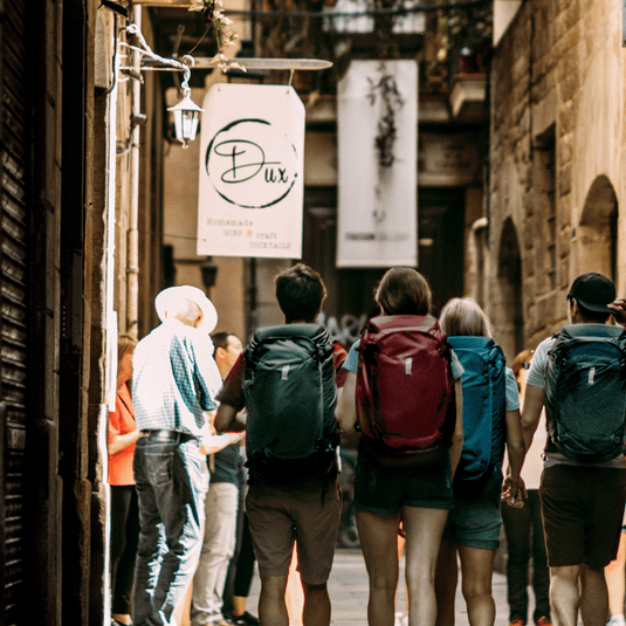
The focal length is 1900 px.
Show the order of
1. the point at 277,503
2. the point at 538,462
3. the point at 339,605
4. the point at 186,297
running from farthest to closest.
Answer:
the point at 339,605
the point at 538,462
the point at 186,297
the point at 277,503

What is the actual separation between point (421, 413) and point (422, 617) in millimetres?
827

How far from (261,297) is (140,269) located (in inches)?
252

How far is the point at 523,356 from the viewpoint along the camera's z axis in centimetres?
1327

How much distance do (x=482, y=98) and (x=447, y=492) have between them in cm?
1456

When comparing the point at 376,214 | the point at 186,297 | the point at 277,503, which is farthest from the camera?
the point at 376,214

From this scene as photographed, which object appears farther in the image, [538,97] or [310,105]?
[310,105]

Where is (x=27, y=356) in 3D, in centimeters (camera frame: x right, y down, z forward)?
(-110, 17, 734)

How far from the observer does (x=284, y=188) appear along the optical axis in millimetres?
15858

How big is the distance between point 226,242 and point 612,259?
10.6 feet

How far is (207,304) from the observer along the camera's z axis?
35.3 ft

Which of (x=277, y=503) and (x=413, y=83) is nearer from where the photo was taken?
(x=277, y=503)

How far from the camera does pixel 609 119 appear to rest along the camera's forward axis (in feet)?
44.8

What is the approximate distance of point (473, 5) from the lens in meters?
22.1

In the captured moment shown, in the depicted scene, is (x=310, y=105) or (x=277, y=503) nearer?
(x=277, y=503)

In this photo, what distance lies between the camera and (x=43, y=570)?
287 inches

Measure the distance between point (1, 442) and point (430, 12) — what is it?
17725 mm

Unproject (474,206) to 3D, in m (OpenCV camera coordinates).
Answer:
(2.05, -1.35, 24.03)

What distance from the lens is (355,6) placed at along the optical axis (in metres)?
23.7

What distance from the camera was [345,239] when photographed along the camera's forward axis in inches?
845

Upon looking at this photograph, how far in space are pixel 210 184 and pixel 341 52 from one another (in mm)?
7510

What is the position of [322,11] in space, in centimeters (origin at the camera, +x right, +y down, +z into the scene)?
(11, -372, 2331)

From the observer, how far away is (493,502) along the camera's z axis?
7.96 metres
